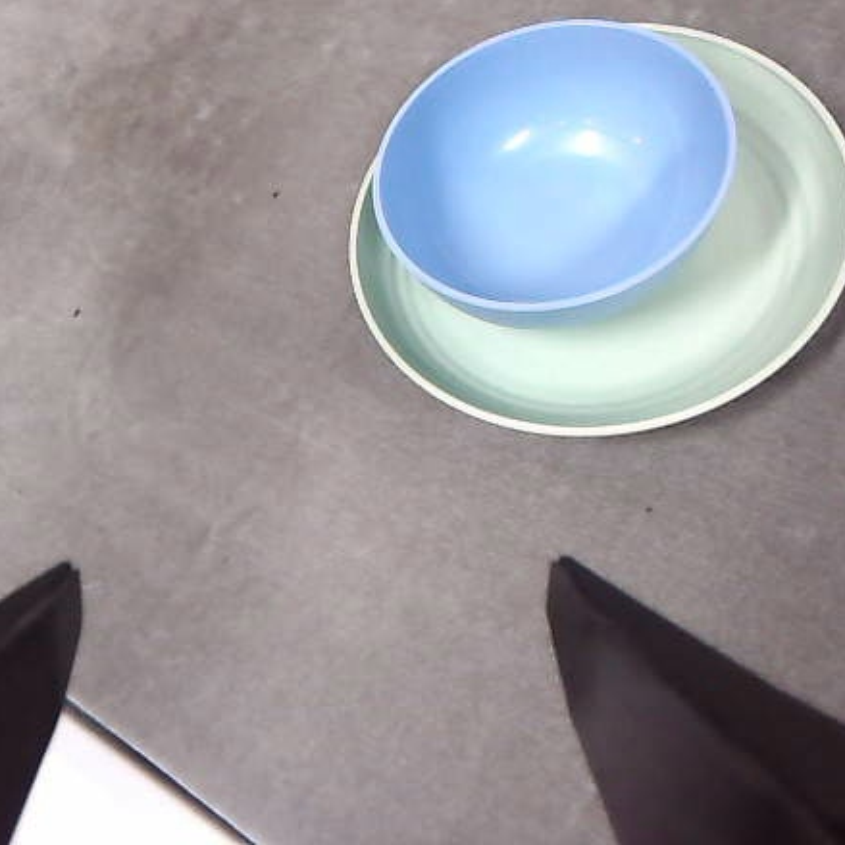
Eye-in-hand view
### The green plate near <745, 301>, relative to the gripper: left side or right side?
right

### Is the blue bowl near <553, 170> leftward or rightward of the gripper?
right

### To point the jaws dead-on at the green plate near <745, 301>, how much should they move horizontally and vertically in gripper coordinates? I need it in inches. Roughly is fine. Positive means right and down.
7, 1

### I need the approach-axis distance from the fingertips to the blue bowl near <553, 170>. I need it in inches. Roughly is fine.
12

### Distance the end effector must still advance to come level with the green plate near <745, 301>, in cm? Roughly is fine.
23

